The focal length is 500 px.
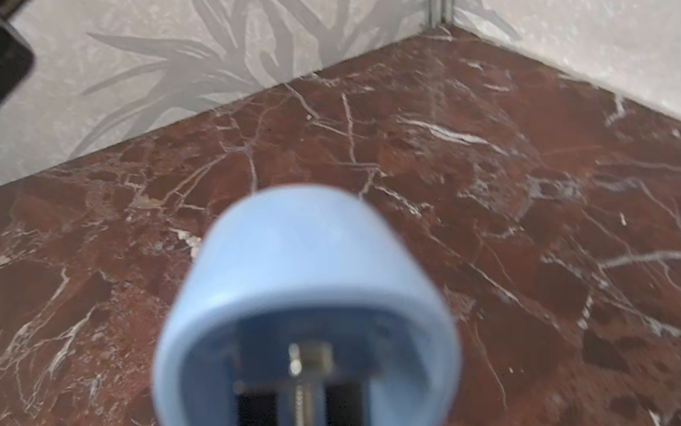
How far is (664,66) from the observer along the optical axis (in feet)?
1.82

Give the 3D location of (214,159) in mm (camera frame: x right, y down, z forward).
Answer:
(-139, -56, 540)

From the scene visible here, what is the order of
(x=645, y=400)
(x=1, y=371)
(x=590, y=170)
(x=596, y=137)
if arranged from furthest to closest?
1. (x=596, y=137)
2. (x=590, y=170)
3. (x=1, y=371)
4. (x=645, y=400)

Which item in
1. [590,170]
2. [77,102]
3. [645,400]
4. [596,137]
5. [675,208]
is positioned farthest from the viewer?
[77,102]

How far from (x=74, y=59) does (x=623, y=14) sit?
63.9cm

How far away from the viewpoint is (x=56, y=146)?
61.5 centimetres

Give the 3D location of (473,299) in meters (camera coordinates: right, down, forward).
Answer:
(0.093, 0.055, 0.388)

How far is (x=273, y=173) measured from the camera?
0.52 meters

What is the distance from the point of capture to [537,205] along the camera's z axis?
45.3 cm

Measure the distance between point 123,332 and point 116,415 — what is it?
6.2 cm

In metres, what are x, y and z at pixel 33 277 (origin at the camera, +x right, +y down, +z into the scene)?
(-0.270, 0.051, 0.435)

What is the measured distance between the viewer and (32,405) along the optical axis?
0.35 m

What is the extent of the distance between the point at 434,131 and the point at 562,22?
0.24 meters

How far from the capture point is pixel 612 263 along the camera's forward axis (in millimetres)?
401

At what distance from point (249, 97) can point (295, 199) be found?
604 mm

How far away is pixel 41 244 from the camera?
0.47 m

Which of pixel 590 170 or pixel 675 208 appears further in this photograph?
pixel 590 170

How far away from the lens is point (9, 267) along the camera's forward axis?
445 millimetres

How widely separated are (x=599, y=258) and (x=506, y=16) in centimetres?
41.6

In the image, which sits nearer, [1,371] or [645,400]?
[645,400]

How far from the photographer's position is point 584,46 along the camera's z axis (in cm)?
62.2

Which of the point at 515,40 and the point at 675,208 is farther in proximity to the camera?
the point at 515,40

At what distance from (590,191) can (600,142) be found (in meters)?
0.08
